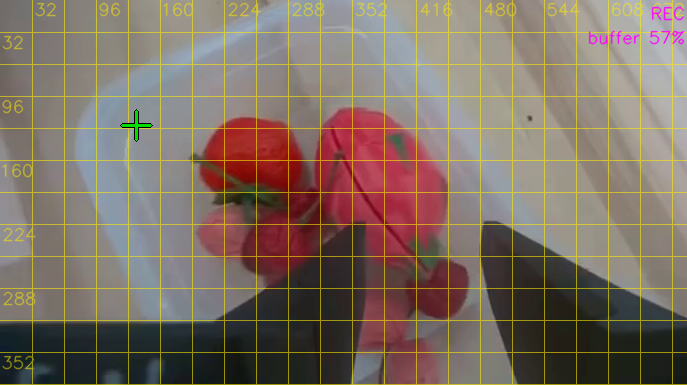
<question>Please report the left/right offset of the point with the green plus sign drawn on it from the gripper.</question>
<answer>left: 106 mm</answer>
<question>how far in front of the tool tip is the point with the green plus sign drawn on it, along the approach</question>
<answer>48 mm</answer>
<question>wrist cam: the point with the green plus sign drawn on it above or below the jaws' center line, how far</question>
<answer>up: 18 mm</answer>
